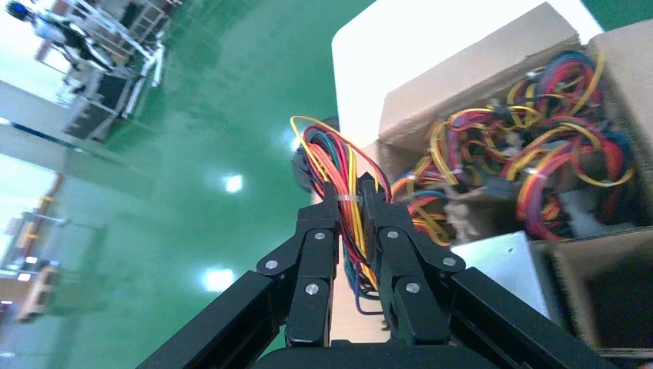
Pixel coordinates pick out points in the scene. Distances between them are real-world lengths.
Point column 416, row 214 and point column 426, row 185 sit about 35 millimetres from each other.
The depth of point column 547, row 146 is 278 millimetres.
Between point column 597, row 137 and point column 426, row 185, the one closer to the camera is point column 597, row 137.
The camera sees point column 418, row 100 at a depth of 424 millimetres.
